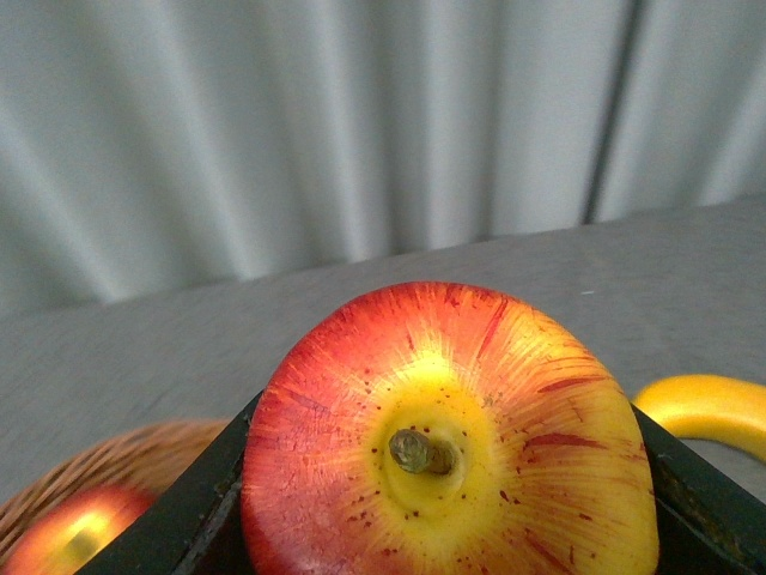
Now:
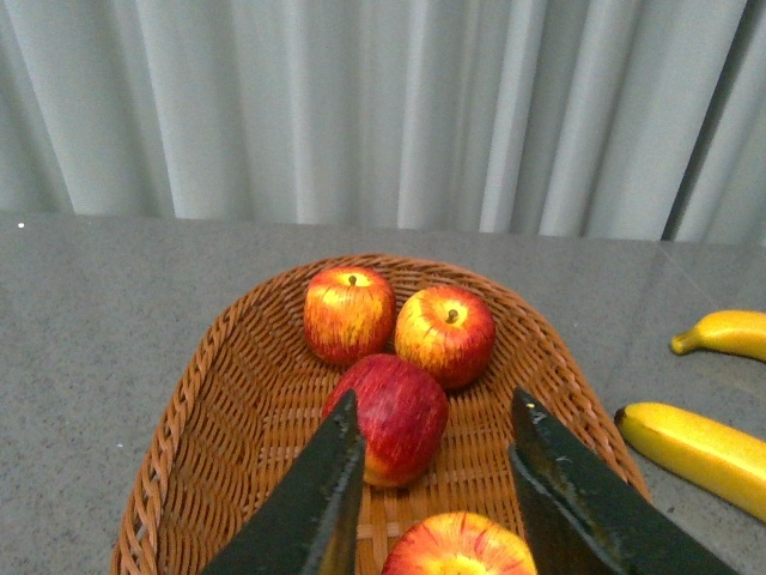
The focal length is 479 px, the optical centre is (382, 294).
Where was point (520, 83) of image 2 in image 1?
[346, 62]
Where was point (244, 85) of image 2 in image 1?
out of view
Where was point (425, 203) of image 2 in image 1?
[267, 238]
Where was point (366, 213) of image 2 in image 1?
[198, 260]
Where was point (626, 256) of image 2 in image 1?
[538, 264]
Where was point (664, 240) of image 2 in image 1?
[586, 222]
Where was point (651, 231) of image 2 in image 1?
[567, 217]
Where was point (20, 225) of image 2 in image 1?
out of view
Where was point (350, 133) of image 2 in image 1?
[130, 168]
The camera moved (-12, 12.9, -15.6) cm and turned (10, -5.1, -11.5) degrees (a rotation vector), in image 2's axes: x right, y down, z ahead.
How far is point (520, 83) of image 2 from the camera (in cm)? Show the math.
Match in image 1: (346, 62)
Lens distortion: small
Corrected for the turn = (346, 62) rotated by (-10, 5.1, 11.5) degrees = (425, 159)
Parallax in x = 425 - 520 = -95 px
Pixels from centre = 425 - 382 = 43 px
Depth = (focal length × move right - pixels from centre × move ahead) / parallax = (479 × (-12) - 43 × (-15.6)) / (-95) = (-5748 - (-670.8)) / (-95) = -5077.2 / (-95) = 53.4 cm
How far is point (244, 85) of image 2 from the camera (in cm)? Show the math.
Match in image 1: out of view, so can't triangulate
Depth ≈ 57.5 cm
